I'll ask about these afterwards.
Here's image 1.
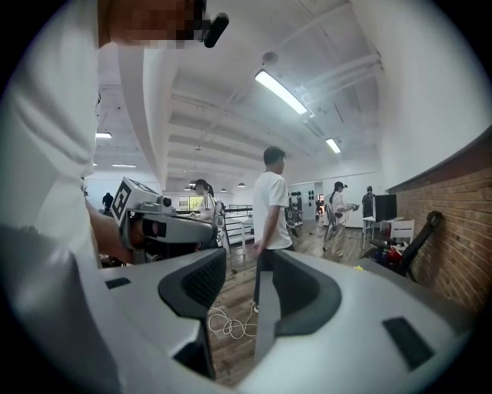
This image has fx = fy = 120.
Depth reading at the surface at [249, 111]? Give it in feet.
About 8.6 feet.
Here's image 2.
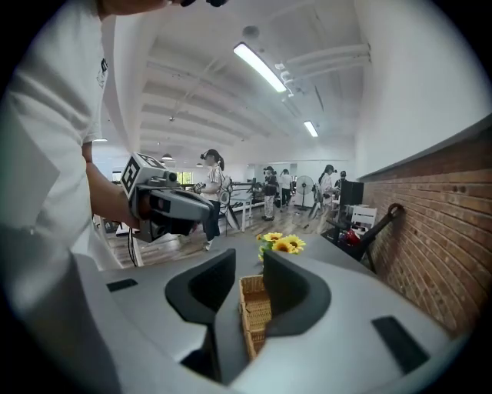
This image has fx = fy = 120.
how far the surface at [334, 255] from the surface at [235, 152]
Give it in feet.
About 18.5 feet.
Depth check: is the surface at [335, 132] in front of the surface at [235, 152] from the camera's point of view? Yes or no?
Yes.
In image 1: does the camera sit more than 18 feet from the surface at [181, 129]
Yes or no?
No.
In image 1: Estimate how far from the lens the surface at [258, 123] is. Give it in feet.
About 10.3 feet.
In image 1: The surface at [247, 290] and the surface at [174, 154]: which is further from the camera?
The surface at [174, 154].
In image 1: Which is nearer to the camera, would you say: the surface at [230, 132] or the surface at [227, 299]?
The surface at [227, 299].
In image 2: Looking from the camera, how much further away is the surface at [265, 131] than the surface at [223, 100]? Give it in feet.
About 7.0 feet.
